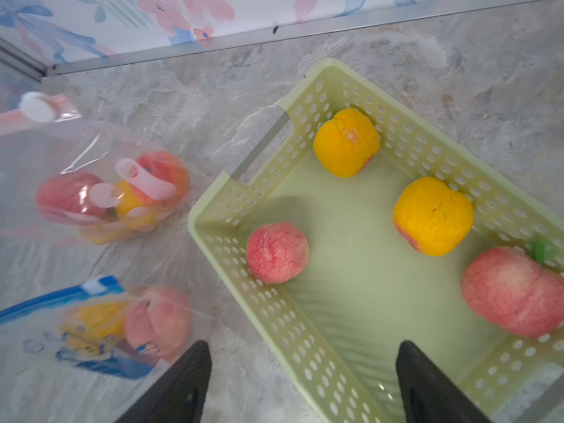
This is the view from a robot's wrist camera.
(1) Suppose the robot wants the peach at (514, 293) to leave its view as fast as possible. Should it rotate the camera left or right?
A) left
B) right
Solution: A
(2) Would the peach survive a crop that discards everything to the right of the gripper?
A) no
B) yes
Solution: A
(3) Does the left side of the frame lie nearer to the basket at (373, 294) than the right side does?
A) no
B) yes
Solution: A
